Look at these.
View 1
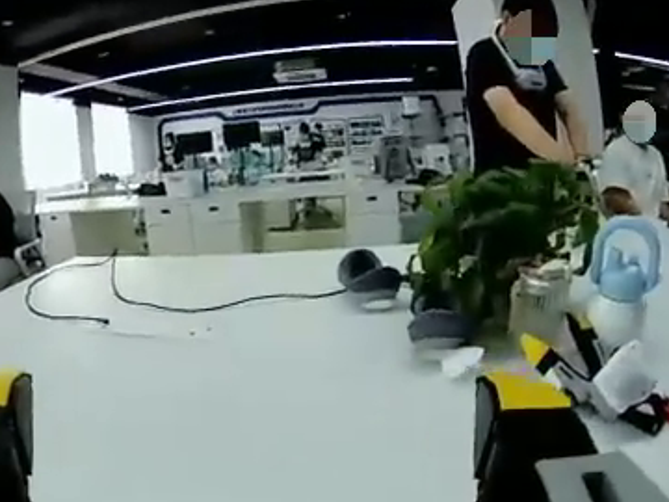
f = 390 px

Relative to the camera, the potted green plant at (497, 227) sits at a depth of 0.55 metres.
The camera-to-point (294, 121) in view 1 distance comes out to 4.63 metres.
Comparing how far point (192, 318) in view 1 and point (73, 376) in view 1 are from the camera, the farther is point (192, 318) in view 1.
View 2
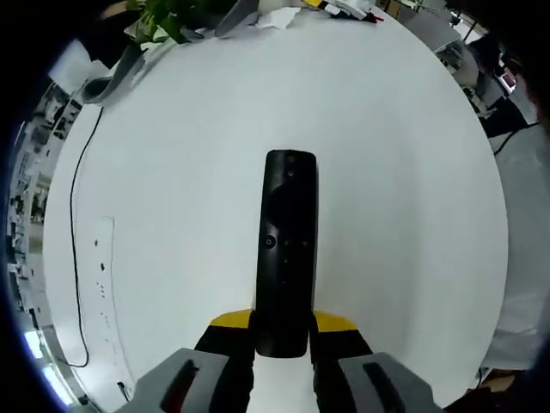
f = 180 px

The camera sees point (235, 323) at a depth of 0.09 metres.
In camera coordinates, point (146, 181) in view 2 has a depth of 0.14 metres.
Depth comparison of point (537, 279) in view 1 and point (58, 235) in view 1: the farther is point (58, 235) in view 1.
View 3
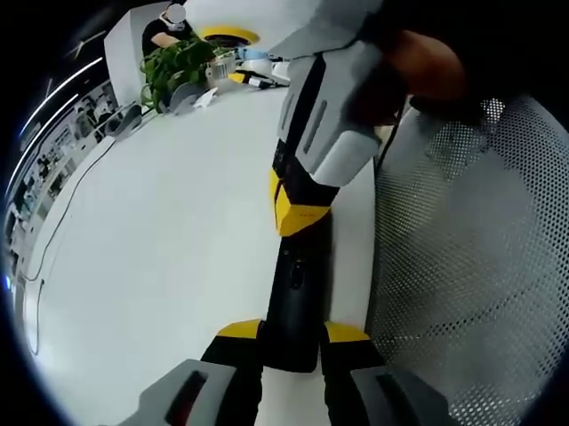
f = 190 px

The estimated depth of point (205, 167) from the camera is 0.23 metres.
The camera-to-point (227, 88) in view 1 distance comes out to 4.53 metres.
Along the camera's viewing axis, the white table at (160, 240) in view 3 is 0.16 metres out.
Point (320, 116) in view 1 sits 4.62 metres from the camera.
